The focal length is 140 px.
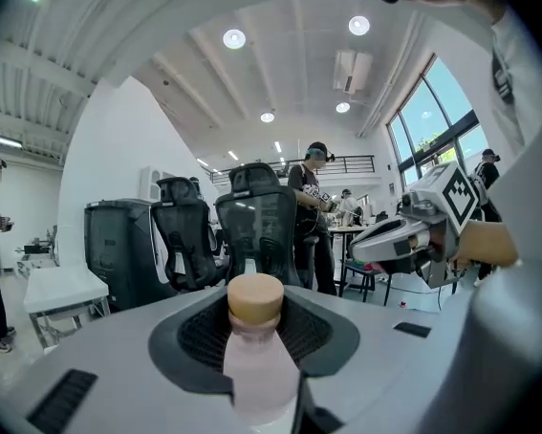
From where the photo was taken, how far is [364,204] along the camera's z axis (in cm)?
598.1

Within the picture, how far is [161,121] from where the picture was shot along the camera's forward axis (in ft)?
7.194

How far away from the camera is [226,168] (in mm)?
6400

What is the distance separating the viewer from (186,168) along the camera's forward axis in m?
3.086

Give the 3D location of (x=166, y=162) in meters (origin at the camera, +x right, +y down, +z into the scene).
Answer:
(-2.132, -1.128, 2.427)

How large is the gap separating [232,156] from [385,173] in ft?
20.975

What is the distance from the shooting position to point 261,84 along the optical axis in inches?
163.03

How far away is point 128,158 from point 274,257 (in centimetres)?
267.3

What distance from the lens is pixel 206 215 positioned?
2.771ft

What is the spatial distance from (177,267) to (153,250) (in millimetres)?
415

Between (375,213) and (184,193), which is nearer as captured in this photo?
(184,193)

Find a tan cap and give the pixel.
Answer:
(255, 299)

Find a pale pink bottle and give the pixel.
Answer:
[255,357]

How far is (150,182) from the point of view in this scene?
192.6 centimetres

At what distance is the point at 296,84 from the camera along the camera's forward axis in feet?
13.118

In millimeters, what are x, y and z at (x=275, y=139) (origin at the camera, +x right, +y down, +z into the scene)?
(250, -3330, 5727)

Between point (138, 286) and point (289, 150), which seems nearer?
point (138, 286)

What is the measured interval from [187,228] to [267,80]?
18.485 feet

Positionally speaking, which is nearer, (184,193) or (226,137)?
(184,193)
